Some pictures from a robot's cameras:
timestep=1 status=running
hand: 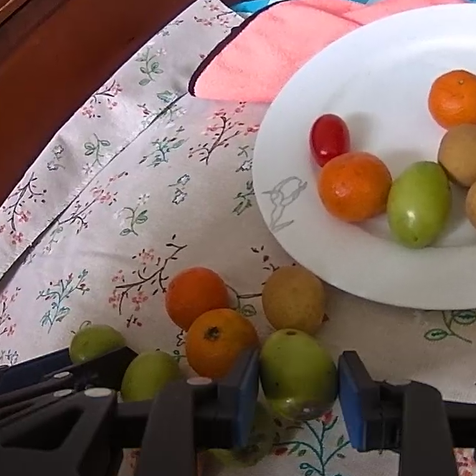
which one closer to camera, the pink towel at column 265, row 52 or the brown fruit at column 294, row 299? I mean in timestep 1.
The brown fruit.
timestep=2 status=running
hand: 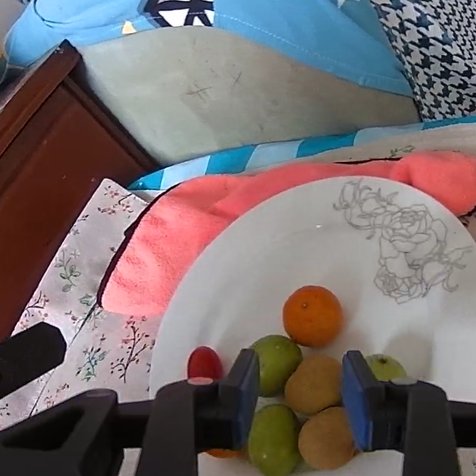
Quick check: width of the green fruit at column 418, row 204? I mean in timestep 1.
0.026 meters.
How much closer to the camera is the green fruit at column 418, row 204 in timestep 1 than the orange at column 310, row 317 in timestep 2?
0.049 meters.
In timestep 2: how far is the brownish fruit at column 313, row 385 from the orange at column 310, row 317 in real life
0.036 meters.
